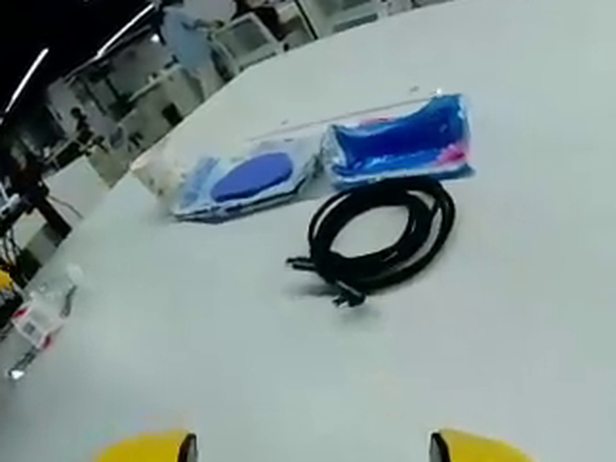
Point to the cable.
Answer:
(378, 239)

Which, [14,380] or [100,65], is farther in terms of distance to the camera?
[100,65]

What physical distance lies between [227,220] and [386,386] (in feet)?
0.90

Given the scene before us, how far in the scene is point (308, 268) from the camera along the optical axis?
0.26 m

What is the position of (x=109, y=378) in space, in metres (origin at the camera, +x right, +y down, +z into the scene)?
(-0.173, 0.127, 0.303)

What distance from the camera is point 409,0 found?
7.790ft

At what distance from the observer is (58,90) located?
459.4 centimetres

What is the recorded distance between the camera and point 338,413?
0.623 feet

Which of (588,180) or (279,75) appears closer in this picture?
(588,180)

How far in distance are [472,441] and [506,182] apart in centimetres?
22.1

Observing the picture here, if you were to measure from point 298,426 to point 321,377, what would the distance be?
32 millimetres

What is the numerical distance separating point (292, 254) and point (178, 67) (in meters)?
4.29

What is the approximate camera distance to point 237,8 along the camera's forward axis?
2885 millimetres

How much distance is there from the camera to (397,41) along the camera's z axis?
26.98 inches

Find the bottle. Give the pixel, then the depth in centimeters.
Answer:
[41, 323], 40.6 centimeters

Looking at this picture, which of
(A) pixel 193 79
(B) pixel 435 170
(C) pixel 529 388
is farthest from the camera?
(A) pixel 193 79

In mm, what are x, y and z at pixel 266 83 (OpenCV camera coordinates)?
(-96, -345, 892)

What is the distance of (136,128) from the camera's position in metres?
4.66

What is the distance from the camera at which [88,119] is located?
485.5cm
